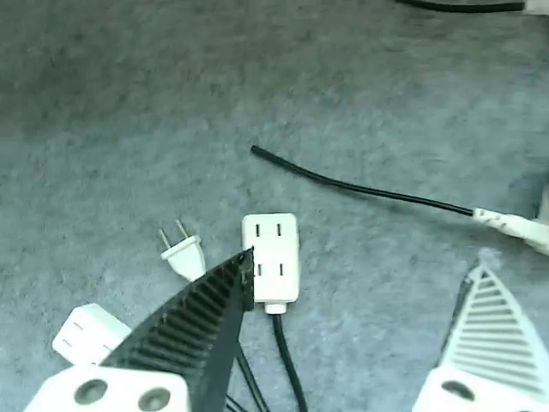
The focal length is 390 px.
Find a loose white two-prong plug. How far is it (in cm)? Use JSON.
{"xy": [182, 251], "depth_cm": 23.1}
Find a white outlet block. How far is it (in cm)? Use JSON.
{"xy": [269, 257], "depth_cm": 21.8}
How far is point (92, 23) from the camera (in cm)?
28.0
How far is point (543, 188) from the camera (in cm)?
21.9
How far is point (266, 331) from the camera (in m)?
0.228
